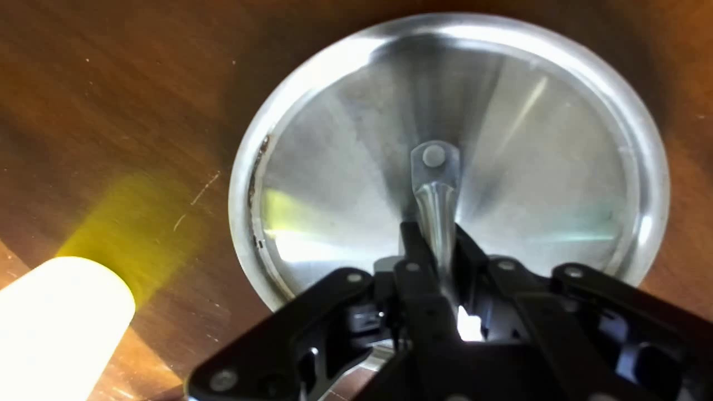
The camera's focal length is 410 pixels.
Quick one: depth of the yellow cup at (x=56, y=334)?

200mm

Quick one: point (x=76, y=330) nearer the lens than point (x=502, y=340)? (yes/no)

no

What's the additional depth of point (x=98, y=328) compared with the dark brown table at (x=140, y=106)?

36mm

